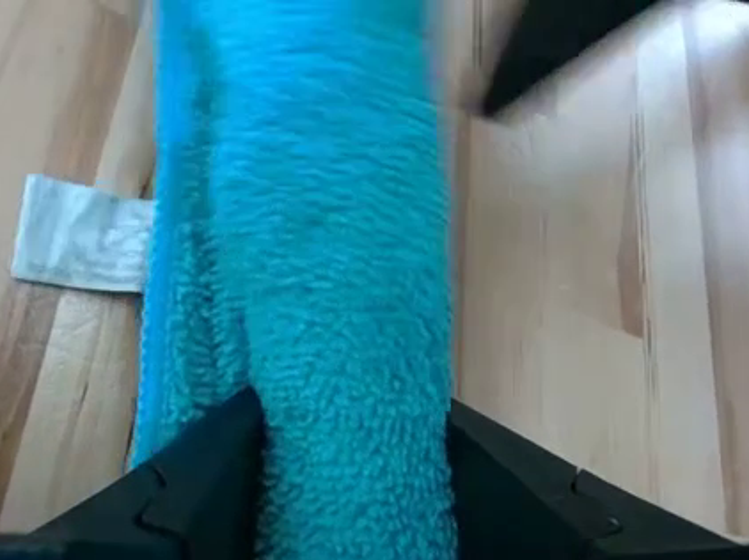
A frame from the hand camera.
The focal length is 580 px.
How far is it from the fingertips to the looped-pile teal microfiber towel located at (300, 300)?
28 millimeters
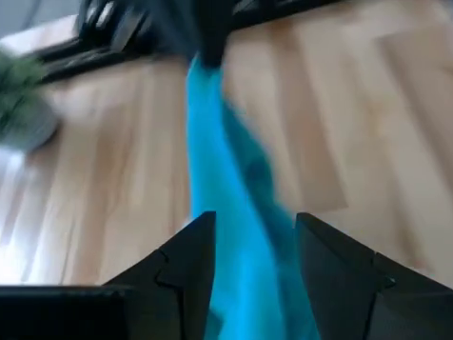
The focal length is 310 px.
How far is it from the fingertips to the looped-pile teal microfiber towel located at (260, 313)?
180 millimeters
